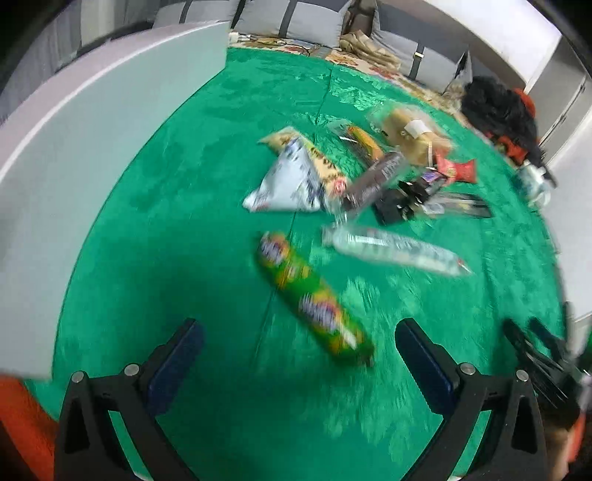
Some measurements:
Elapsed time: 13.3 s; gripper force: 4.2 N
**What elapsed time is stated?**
13.3 s

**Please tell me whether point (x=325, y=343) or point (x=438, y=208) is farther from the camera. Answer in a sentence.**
Ranking point (x=325, y=343) and point (x=438, y=208) by depth, the farther comes out as point (x=438, y=208).

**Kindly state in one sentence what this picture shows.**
The picture shows an assortment of wrapped items on a green surface, viewed from above a gripper with dark fingers.

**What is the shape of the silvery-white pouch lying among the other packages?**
Roughly triangular.

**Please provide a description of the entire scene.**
Several packaged items, most of them in shiny or clear wrappers, lie on a bright green surface, with a green stick-shaped package nearest the camera. Dark gripper fingers are visible at the lower edge of the view. Grey cushions with dark stripes line the background, and a pale curved panel stands on the left.

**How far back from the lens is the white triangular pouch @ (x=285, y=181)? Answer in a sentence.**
The z-distance from the camera to the white triangular pouch @ (x=285, y=181) is 15.0 centimeters.

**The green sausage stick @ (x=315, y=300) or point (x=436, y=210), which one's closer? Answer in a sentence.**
Of point (x=436, y=210) and the green sausage stick @ (x=315, y=300), the shallower in depth is the green sausage stick @ (x=315, y=300).

